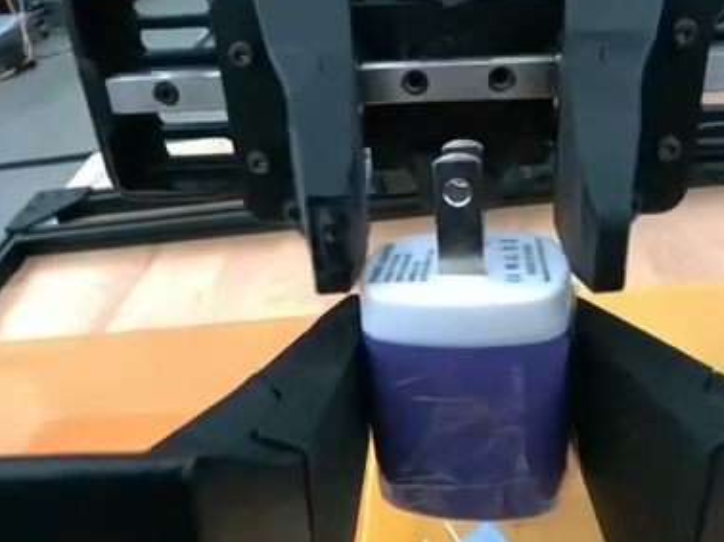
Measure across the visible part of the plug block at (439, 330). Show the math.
True span ≈ 2.9 cm
Opposite edges: (362, 330), (571, 330)
Span in pixels = 571 - 362 = 209 px
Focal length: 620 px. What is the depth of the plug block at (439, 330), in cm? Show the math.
Depth = focal length × true span / span in pixels = 620 × 2.9 / 209 = 8.6 cm
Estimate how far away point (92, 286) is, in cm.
51.5
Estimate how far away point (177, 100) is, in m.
0.158
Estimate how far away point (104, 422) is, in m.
0.396
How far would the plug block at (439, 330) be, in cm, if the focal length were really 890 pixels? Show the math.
Depth = focal length × true span / span in pixels = 890 × 2.9 / 209 = 12.3 cm
